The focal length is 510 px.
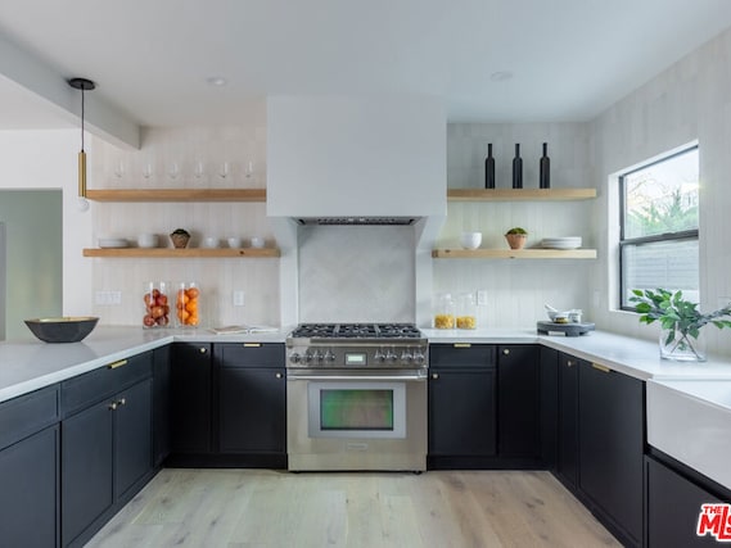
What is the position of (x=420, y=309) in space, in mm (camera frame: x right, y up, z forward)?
(414, -271, 3821)

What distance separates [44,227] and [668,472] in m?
6.56

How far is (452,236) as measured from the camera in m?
3.89

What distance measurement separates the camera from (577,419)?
2782 mm

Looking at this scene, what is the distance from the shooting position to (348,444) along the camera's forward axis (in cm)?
319

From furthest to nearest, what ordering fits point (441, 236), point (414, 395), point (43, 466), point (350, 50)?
1. point (441, 236)
2. point (414, 395)
3. point (350, 50)
4. point (43, 466)

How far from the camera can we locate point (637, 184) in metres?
3.42

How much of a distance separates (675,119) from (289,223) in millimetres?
2386

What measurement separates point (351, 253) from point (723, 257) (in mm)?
2310

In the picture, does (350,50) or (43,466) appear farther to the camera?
(350,50)

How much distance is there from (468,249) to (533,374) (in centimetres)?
97

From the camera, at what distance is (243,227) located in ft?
12.8

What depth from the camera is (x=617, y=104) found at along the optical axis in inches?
137

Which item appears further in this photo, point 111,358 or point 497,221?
point 497,221

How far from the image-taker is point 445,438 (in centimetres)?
324

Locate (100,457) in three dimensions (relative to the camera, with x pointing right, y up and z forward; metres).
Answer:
(-1.24, -0.86, 2.32)

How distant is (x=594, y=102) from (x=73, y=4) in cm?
309

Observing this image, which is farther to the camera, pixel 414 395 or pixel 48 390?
pixel 414 395

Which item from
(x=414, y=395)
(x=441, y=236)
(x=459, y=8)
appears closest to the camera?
(x=459, y=8)

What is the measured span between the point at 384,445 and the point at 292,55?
2361 millimetres

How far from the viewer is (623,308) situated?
3552 mm

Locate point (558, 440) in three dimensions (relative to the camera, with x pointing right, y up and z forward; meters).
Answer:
(1.15, -1.00, 3.06)

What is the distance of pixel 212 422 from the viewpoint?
3.21 metres
